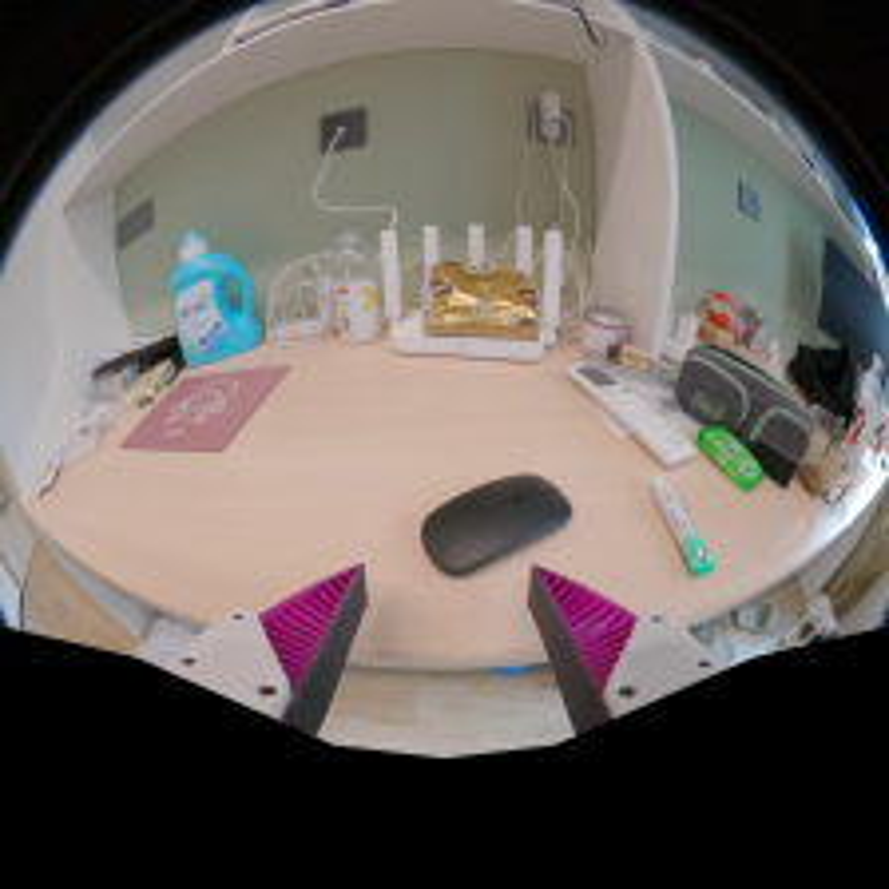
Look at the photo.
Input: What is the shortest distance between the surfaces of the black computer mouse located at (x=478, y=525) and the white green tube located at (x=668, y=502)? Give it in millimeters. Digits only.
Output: 85
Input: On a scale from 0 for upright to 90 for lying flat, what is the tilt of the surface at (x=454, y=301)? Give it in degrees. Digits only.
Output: 38
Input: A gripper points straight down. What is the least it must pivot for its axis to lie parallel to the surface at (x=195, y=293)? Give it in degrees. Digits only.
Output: 4
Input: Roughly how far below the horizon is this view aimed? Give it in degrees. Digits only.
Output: 38
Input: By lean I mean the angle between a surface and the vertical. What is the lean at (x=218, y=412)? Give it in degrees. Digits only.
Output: 90
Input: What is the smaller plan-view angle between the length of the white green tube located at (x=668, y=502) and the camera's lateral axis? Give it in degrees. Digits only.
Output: 84
